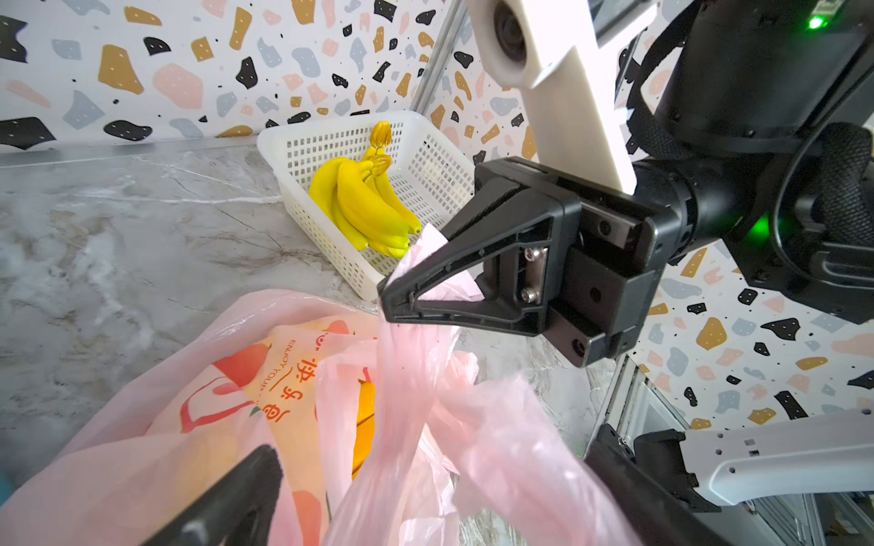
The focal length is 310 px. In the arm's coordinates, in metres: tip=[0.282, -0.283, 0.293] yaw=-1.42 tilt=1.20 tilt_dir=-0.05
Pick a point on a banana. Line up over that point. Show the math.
Banana: at (365, 209)
Where the gripper would land: (298, 519)
Error right in the image ≈ -0.010 m, ignoring height (the point only appears right of the landing spot because of the viewpoint)
Error up in the image ≈ 0.310 m
Image right, in the arm's axes = (cos(yaw), sin(yaw)) = (cos(-1.42), sin(-1.42)) = (0.150, -0.989)
Image up, in the arm's axes = (-sin(yaw), cos(yaw)) = (0.989, 0.150)
Move = error right * image right + error up * image up = -0.010 * (0.150, -0.989) + 0.310 * (0.989, 0.150) = (0.305, 0.056) m
Target = tip + move = (0.282, -0.283) + (0.305, 0.056) = (0.587, -0.227) m
Distance to move = sqrt(0.305^2 + 0.056^2) = 0.310 m
Already lined up (within 0.02 m)? 0.310 >= 0.02, so no
